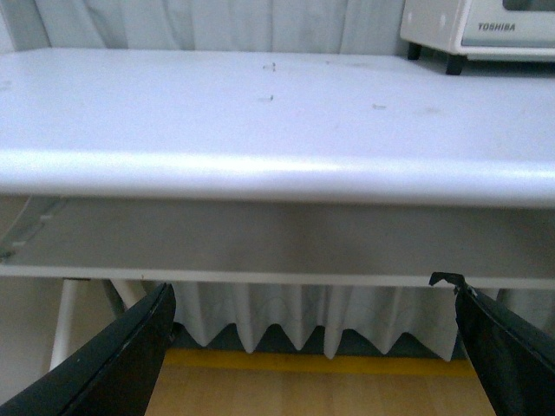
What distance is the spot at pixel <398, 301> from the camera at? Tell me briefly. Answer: Relative to the camera, the spot at pixel <398, 301> sits at a depth of 85.1 cm.
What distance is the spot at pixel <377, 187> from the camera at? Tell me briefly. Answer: Relative to the camera, the spot at pixel <377, 187> sits at a depth of 22.0 cm.
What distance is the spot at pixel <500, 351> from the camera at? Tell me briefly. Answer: Relative to the camera, the spot at pixel <500, 351> sits at a depth of 8.1 cm.
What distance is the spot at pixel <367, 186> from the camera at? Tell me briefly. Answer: Relative to the camera, the spot at pixel <367, 186> sits at a depth of 22.0 cm.
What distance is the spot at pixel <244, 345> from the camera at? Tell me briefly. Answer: Relative to the camera, the spot at pixel <244, 345> sits at a depth of 92.3 cm.
